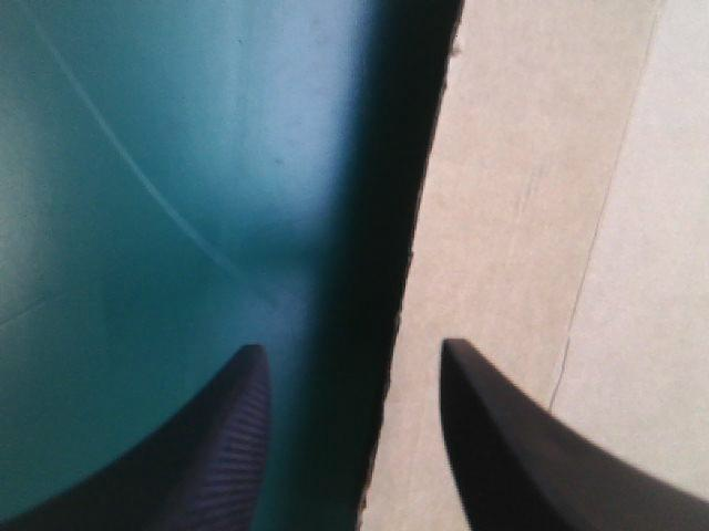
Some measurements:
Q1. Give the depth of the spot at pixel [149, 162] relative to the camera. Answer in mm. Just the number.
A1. 157

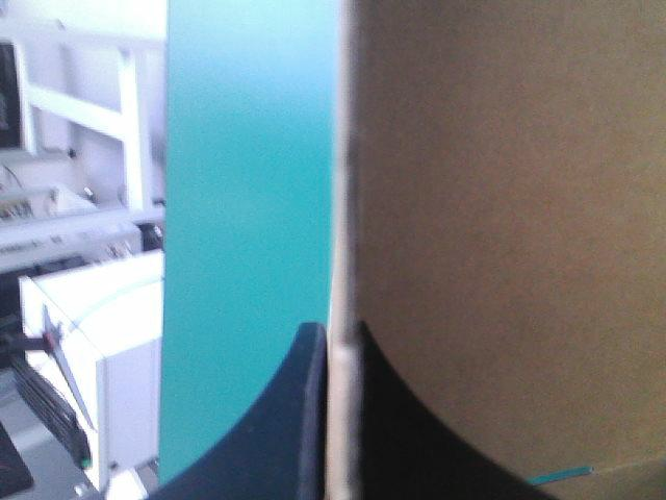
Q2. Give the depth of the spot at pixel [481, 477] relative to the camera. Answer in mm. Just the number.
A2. 61

